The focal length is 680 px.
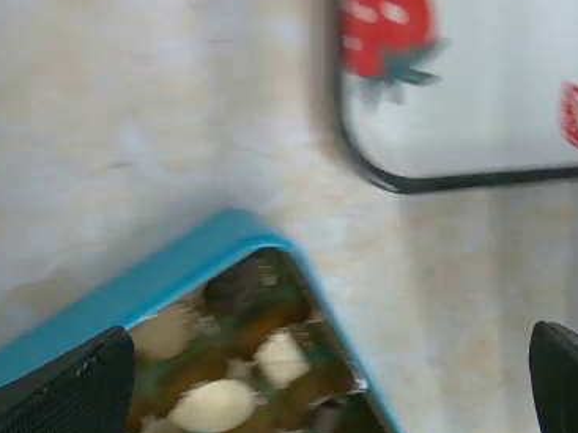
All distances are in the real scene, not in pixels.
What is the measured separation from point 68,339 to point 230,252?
7.6 centimetres

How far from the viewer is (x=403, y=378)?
38.2 cm

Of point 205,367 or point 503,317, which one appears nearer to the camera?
point 205,367

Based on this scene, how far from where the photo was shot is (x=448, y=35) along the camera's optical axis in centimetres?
34.3

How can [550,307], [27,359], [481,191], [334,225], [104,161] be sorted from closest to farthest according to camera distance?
[27,359] → [104,161] → [334,225] → [481,191] → [550,307]

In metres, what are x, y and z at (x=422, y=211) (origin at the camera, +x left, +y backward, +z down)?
(-0.072, -0.363, -0.002)

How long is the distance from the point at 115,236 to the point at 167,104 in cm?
6.4

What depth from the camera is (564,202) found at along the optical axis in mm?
391

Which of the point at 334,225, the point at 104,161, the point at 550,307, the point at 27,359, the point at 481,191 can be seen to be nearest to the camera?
the point at 27,359

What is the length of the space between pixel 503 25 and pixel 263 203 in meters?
0.156

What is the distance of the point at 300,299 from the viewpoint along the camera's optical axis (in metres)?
0.314

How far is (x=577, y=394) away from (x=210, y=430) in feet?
0.768

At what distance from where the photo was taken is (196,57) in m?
0.311

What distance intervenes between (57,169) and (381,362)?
0.198m

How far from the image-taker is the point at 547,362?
13.2cm

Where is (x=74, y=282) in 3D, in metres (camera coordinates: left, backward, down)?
(0.097, -0.314, 0.030)

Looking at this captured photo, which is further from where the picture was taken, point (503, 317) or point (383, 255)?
point (503, 317)

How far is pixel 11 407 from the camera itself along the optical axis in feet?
0.321

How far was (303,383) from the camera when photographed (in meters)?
0.324

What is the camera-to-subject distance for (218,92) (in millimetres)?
317

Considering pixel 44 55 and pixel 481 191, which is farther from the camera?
pixel 481 191

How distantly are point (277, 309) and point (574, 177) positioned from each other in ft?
0.632

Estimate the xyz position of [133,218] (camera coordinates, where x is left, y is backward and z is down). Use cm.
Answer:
(7.1, -31.6, 0.1)
